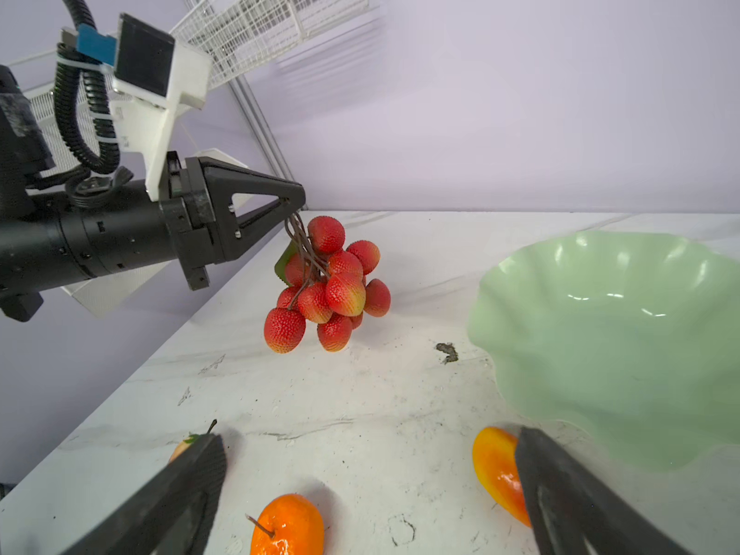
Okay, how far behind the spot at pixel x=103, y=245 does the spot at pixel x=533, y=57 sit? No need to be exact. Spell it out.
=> Eight inches.
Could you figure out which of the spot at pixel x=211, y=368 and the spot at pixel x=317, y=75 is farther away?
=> The spot at pixel x=317, y=75.
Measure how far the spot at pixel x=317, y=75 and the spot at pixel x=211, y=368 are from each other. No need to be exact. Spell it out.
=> Twenty-one inches.
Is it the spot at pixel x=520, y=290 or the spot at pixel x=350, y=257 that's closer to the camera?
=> The spot at pixel x=350, y=257.
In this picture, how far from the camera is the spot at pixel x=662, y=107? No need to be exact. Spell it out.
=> Fourteen inches.
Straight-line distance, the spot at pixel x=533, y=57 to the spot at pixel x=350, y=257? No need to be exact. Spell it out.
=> Fourteen inches.
